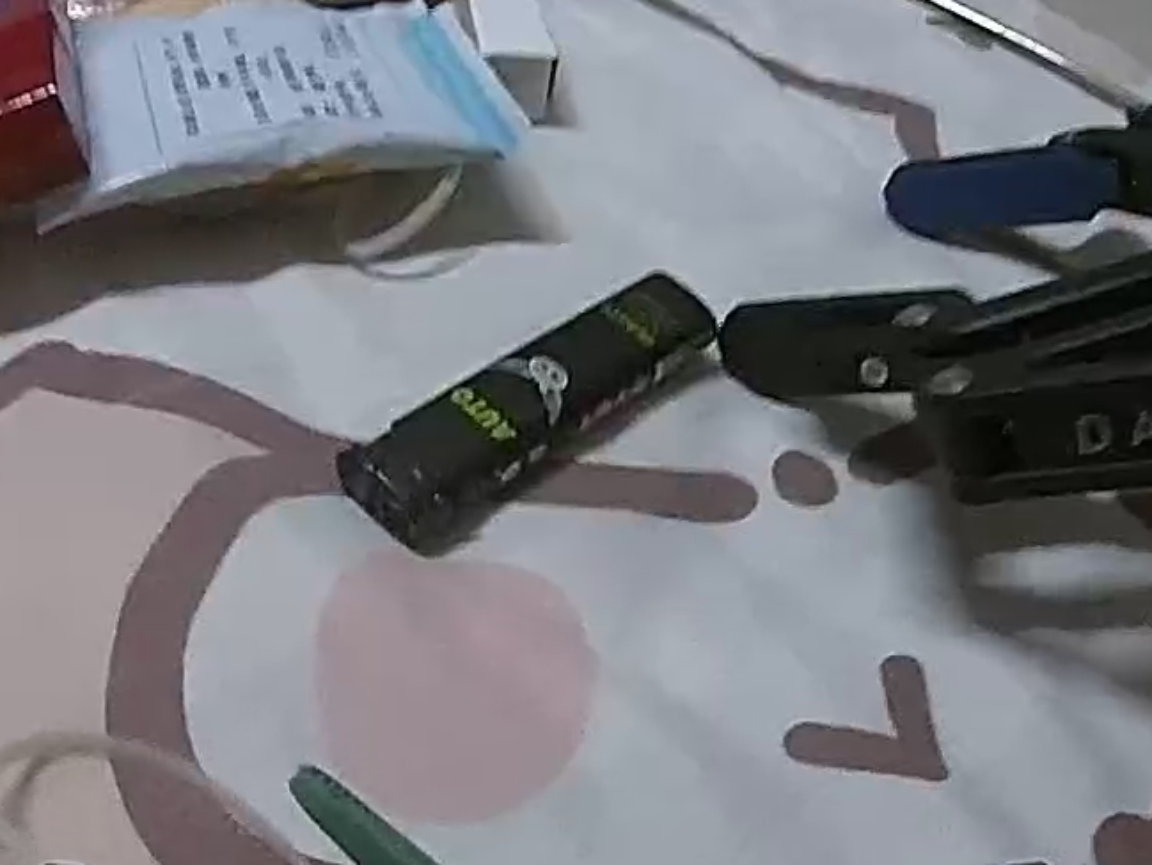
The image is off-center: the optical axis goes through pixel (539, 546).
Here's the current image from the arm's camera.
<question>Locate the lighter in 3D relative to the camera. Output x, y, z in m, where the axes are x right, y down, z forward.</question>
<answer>(-0.001, -0.027, 0.177)</answer>
